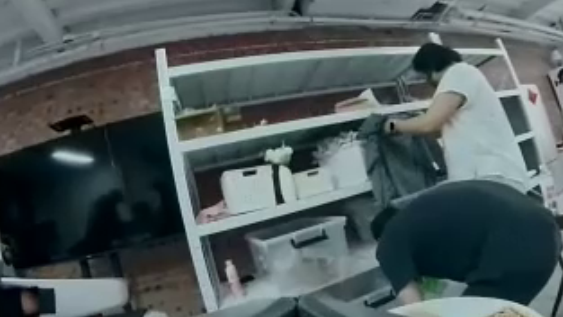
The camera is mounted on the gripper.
the box seen at (249,190) real width (feet) ... 0.9
measured depth of the grey cloth seen at (400,164) (feet) ... 5.0
depth of the box seen at (249,190) (feet) ... 4.5
